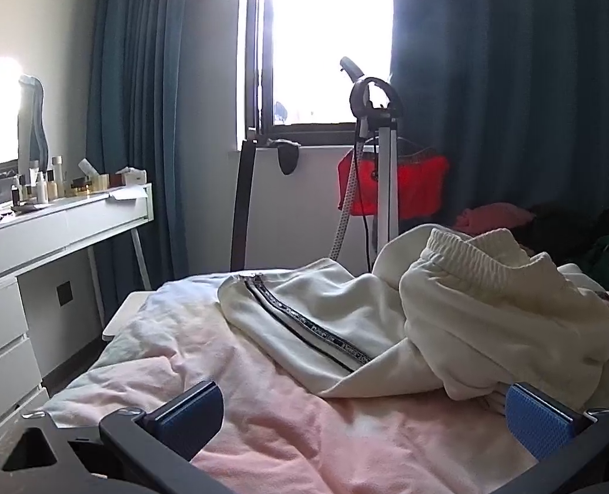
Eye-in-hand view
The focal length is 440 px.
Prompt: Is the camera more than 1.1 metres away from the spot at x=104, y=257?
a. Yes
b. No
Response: a. Yes

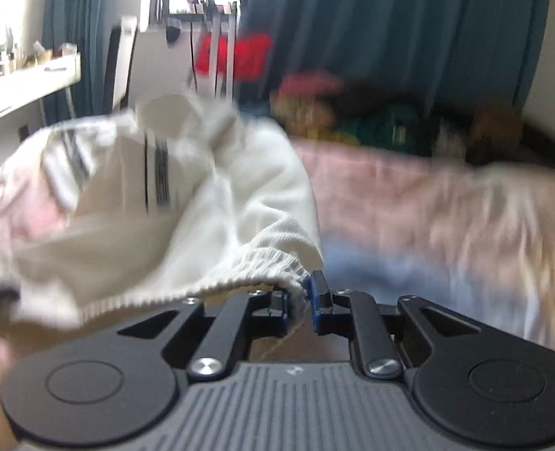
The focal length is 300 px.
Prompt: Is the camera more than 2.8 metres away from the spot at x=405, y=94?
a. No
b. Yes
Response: a. No

